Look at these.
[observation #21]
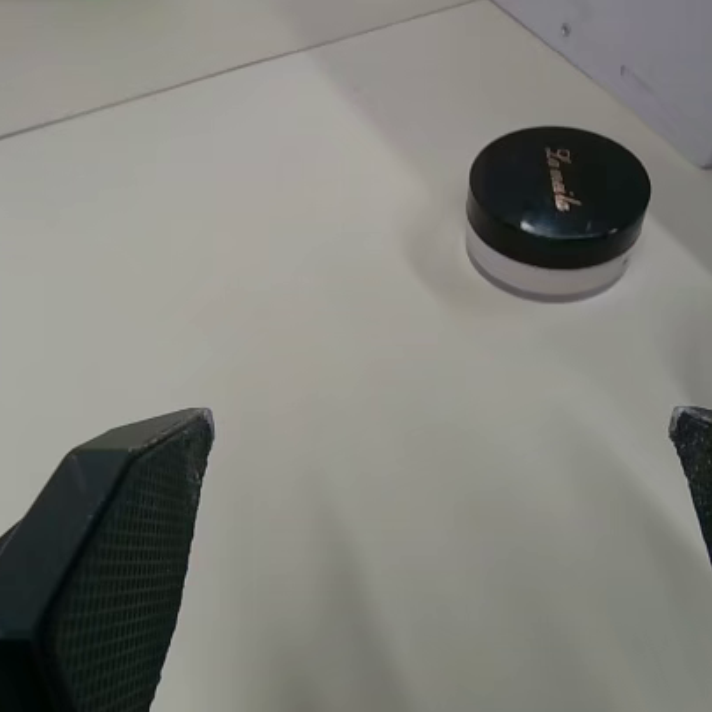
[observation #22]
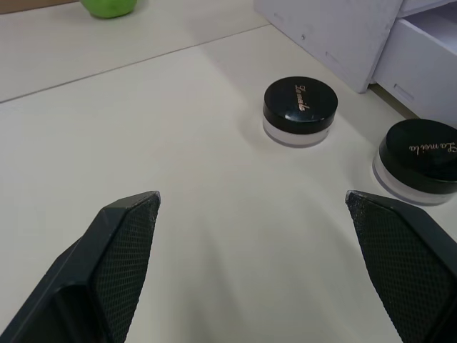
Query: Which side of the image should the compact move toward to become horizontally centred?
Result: left
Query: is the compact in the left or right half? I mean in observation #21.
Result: right
